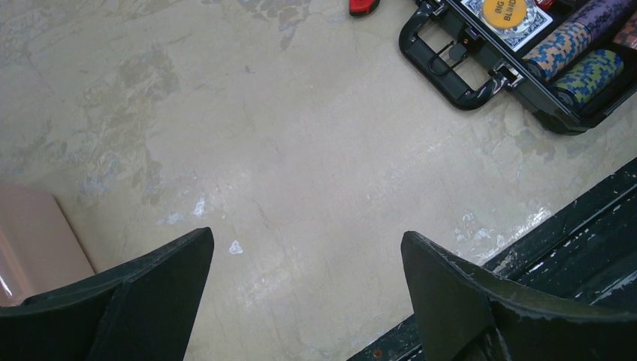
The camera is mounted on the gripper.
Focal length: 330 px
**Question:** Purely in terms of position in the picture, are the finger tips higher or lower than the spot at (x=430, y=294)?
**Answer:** higher

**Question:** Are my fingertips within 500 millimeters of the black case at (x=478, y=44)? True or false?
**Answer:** true

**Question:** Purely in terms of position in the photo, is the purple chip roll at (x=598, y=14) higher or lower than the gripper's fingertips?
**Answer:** higher

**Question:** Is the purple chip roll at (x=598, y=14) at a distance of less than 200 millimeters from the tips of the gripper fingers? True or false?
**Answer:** false

